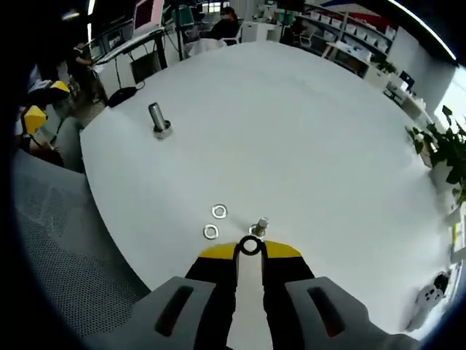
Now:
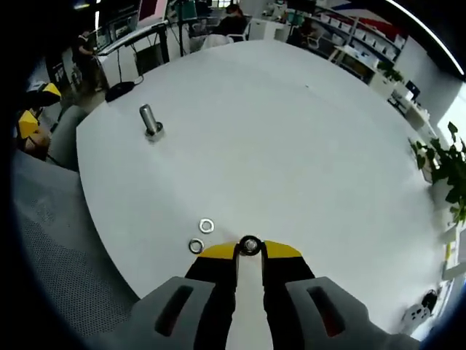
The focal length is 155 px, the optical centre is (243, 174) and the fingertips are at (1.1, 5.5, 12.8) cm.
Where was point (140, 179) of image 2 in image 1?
[150, 174]
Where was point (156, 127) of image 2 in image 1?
[164, 124]
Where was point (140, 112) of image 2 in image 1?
[149, 110]
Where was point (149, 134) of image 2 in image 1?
[157, 131]
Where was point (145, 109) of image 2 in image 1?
[154, 106]
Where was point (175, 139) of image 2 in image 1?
[182, 136]
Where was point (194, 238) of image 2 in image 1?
[208, 224]
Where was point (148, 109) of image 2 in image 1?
[157, 106]
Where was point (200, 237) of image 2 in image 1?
[214, 223]
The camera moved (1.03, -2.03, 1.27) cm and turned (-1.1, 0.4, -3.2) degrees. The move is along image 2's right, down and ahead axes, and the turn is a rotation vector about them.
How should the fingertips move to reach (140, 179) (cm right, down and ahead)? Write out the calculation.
In image 1: (150, 174)
Lens distortion: too large to triangulate
Depth ≈ 20.1 cm
Right of the camera ≈ -16.0 cm
Down from the camera ≈ 0.7 cm
From the fingertips = (right, down, depth) − fingertips = (-16.0, 0.7, 20.1) − (1.1, 5.5, 12.8) = (-17.1, -4.8, 7.3) cm
Between the fingers? no
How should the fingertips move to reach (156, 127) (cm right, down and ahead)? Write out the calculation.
In image 1: (164, 124)
Lens distortion: large, but it has little effect on this depth
With the camera's turn undone = (164, 124) rotated by (1.1, -0.4, 3.2) degrees = (165, 116)
Parallax in y = 116 − 127 = -11 px
Pixels from centre = 116 − 174 = -58 px
Depth = (focal length × move down − pixels from centre × move ahead) / parallax = (155 × (-2.03) − (-58) × 1.27) / (-11) = (-314.65 − (-73.66)) / (-11) = -240.99 / (-11) = 21.9 cm
Right of the camera ≈ -14.3 cm
Down from the camera ≈ -7.8 cm
From the fingertips = (right, down, depth) − fingertips = (-14.3, -7.8, 21.9) − (1.1, 5.5, 12.8) = (-15.4, -13.3, 9.1) cm
Between the fingers? no
